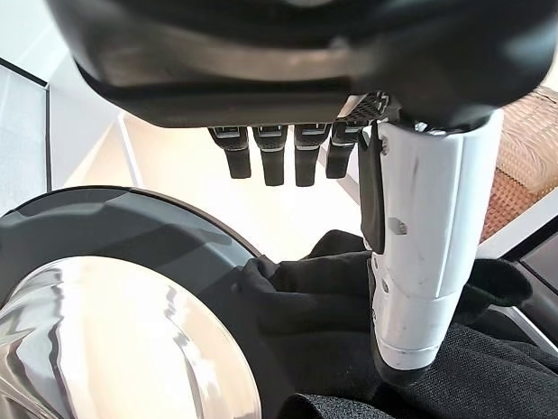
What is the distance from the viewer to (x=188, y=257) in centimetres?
21.7

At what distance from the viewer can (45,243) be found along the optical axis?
9.07 inches

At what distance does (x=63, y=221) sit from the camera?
0.226 metres

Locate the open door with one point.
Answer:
[109,296]

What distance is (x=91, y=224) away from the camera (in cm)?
22.3
